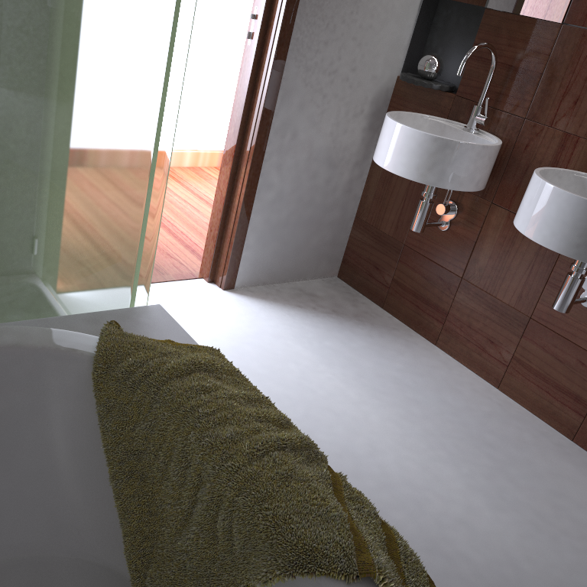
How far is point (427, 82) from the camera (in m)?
2.715
